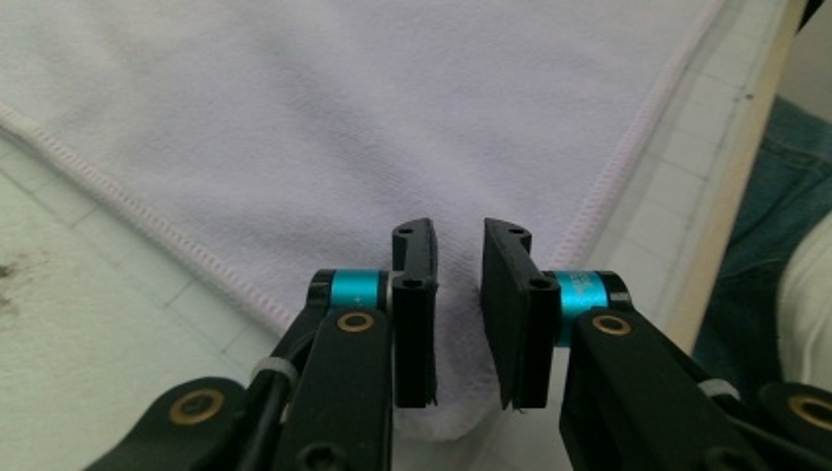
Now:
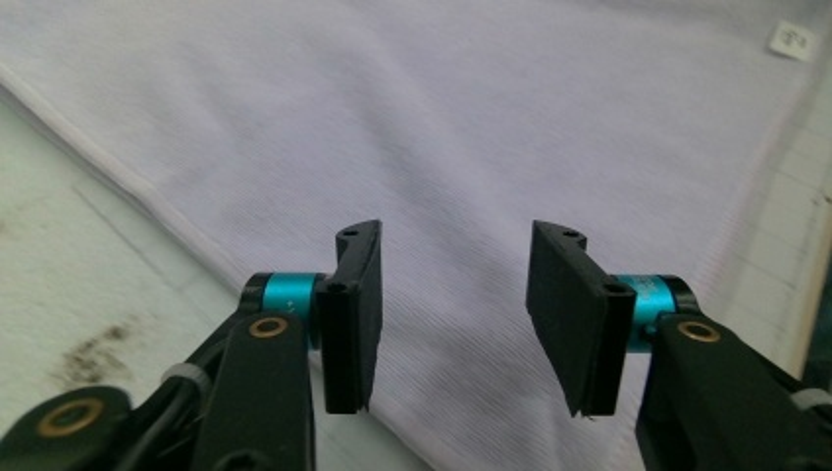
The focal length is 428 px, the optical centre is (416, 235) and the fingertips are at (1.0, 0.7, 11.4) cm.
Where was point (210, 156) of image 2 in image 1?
[104, 92]
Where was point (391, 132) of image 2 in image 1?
[296, 56]
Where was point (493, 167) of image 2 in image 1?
[401, 83]
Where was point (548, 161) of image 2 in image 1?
[460, 74]
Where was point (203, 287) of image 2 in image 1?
[96, 221]
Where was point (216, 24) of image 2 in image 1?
out of view
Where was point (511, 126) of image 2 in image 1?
[422, 43]
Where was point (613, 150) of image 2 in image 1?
[527, 59]
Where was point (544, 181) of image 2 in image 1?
[453, 93]
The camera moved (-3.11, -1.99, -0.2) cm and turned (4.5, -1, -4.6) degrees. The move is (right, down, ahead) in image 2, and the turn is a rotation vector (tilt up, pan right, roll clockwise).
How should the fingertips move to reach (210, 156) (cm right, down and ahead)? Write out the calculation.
Match in image 1: (104, 92)
Lens distortion: small
With the camera's turn undone = (104, 92) rotated by (-4.5, 1, 4.6) degrees = (133, 107)
Disparity in x = 133 - 210 = -77 px
Pixels from centre = 133 - 416 = -283 px
Depth = (focal length * move right - pixels from centre * move ahead) / disparity = (428 * (-3.11) - (-283) * (-0.2)) / (-77) = (-1331.08 - 56.6) / (-77) = -1387.68 / (-77) = 18.0 cm
Right of the camera = (x - centre x) * depth / focal length = (210 - 416) * 18.0 / 428 = -8.7 cm
Down from the camera = (y - centre y) * depth / focal length = (156 - 235) * 18.0 / 428 = -3.3 cm
Offset = (right, down, depth) - fingertips = (-8.7, -3.3, 18.0) - (1.0, 0.7, 11.4) = (-9.7, -4.0, 6.6) cm
Between the fingers? no
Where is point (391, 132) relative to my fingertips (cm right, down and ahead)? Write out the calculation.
Match in image 1: (296, 56)
Lens distortion: small
With the camera's turn undone = (296, 56) rotated by (-4.5, 1, 4.6) degrees = (320, 87)
Disparity in x = 320 - 391 = -71 px
Pixels from centre = 320 - 416 = -96 px
Depth = (focal length * move right - pixels from centre * move ahead) / disparity = (428 * (-3.11) - (-96) * (-0.2)) / (-71) = (-1331.08 - 19.2) / (-71) = -1350.28 / (-71) = 19.0 cm
Right of the camera = (x - centre x) * depth / focal length = (391 - 416) * 19.0 / 428 = -1.1 cm
Down from the camera = (y - centre y) * depth / focal length = (132 - 235) * 19.0 / 428 = -4.6 cm
Offset = (right, down, depth) - fingertips = (-1.1, -4.6, 19.0) - (1.0, 0.7, 11.4) = (-2.1, -5.3, 7.6) cm
Between the fingers? no
